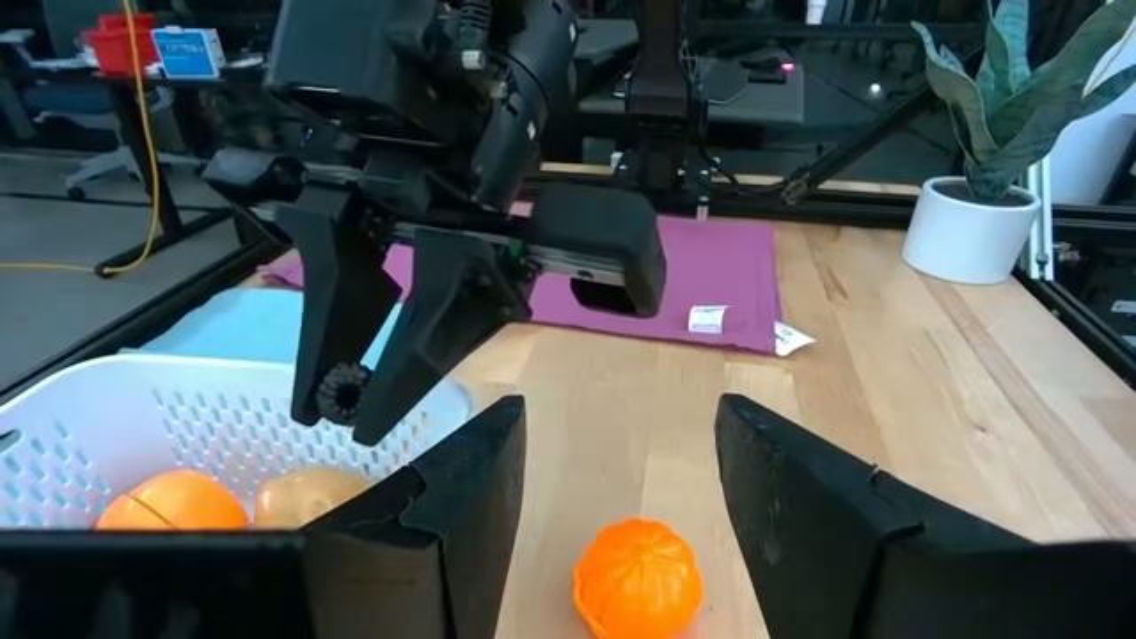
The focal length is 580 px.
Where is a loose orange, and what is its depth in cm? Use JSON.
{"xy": [641, 574], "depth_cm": 22.9}
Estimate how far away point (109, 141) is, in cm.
360.0
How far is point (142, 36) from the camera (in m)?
1.971
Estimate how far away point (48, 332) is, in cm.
203.6
